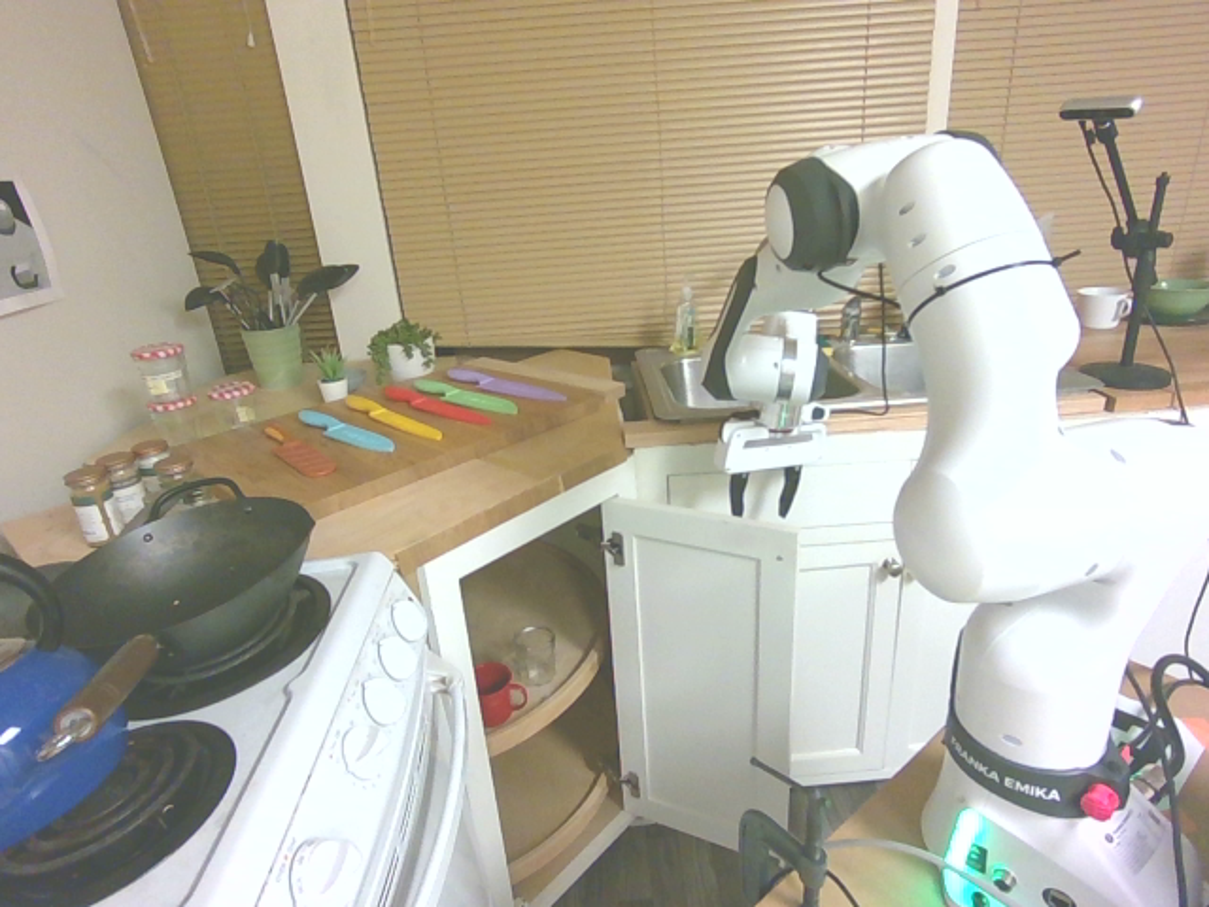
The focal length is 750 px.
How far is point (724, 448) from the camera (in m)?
1.16
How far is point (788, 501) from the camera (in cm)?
125.3
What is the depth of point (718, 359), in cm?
102.8
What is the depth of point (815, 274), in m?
0.84
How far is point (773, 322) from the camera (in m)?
1.11
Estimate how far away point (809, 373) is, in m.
1.03
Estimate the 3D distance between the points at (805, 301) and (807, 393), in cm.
19.3
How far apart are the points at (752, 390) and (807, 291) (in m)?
0.21
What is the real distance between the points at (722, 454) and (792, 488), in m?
0.17
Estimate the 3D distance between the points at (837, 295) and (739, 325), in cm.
13.8
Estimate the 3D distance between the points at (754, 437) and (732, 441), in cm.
4.4
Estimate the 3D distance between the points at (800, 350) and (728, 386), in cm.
10.9
